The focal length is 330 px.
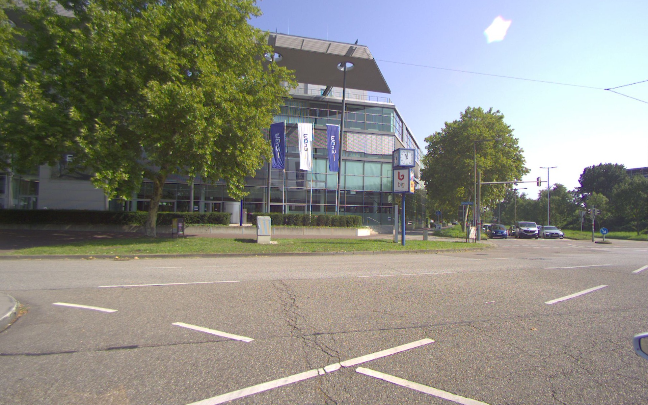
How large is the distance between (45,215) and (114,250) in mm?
17694

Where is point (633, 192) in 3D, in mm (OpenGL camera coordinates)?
(43150, 1611, -46671)

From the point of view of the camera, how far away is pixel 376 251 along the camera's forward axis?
1546 centimetres

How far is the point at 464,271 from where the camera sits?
9.04m

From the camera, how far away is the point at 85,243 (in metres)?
14.9

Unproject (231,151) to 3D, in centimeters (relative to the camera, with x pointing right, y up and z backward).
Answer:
(-497, 268, -1731)

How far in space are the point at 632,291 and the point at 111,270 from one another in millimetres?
12426

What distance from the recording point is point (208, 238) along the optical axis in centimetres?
1898

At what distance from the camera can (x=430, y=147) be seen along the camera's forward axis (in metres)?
43.6

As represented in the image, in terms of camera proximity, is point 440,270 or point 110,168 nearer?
point 440,270

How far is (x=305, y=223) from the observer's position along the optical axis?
3014cm

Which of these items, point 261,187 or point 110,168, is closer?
point 110,168

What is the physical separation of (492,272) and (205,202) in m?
46.4

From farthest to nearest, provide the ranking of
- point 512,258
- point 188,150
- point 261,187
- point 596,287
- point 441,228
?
point 261,187, point 441,228, point 188,150, point 512,258, point 596,287

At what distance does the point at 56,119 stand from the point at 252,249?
34.7ft

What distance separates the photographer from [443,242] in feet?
65.3

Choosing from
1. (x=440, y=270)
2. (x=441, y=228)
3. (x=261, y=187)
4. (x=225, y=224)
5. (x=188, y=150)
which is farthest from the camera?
(x=261, y=187)

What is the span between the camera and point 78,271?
898 centimetres

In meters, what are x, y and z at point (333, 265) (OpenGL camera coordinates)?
(0.24, -1.82, -10.50)

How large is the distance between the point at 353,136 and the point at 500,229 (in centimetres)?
2091

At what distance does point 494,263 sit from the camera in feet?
35.2

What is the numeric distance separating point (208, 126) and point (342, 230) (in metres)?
17.2

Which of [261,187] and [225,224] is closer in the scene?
[225,224]
